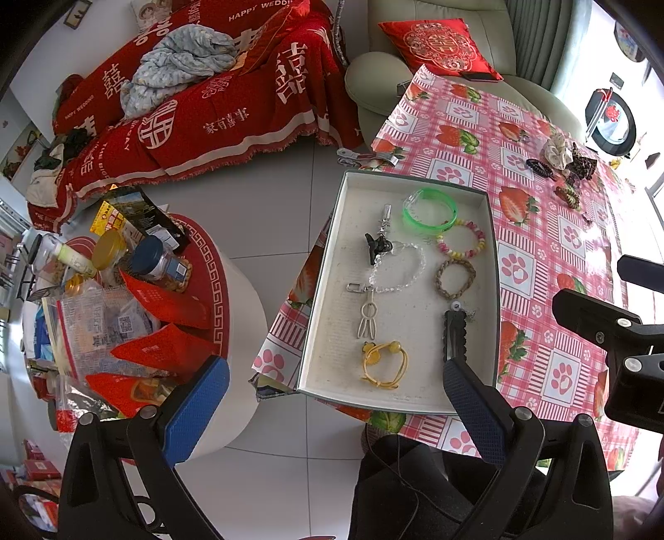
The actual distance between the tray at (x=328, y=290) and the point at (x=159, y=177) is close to 137 cm.
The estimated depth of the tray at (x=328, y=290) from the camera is 31 cm.
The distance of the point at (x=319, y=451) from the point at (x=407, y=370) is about 65 cm.
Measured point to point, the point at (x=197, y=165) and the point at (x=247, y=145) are 30 cm apart.
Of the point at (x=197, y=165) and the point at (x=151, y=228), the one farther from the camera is the point at (x=197, y=165).
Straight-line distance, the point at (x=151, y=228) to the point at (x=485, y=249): 67 cm.
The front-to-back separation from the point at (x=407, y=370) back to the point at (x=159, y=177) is 82 cm.
